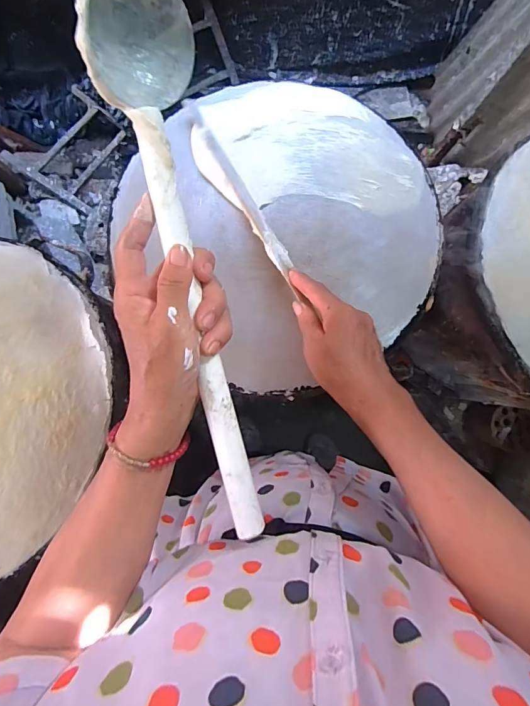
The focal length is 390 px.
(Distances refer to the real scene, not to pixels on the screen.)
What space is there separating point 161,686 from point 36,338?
36.0 centimetres

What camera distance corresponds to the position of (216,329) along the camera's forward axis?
10.77 inches

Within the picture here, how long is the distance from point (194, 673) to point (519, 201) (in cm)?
53.4

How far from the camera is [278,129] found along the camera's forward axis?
45.0 centimetres

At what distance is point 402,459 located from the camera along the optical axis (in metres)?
0.312

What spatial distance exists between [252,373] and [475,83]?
1.157 meters

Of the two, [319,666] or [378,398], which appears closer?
[319,666]

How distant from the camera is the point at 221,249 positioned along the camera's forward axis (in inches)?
16.74

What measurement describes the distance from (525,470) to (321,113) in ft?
2.621

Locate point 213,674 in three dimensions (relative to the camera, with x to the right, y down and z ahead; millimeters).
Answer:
(-25, 151, 215)

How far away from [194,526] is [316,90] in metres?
0.528

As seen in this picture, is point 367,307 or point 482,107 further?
point 482,107

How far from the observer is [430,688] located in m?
0.209

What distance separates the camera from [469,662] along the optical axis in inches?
8.74

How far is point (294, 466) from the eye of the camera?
45.5 cm

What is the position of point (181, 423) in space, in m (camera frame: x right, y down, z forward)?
(-0.059, 0.046, 0.285)

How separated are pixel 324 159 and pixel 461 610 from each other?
428mm

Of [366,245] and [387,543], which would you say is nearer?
[387,543]

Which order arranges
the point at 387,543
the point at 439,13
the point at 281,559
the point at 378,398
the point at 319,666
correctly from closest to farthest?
the point at 319,666, the point at 281,559, the point at 378,398, the point at 387,543, the point at 439,13

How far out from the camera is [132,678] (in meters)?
0.224

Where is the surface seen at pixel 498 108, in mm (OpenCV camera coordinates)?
(622, -655, 980)

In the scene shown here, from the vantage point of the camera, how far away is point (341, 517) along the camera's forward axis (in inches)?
14.80

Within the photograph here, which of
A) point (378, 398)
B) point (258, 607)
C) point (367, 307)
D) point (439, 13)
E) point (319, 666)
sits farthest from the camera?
point (439, 13)
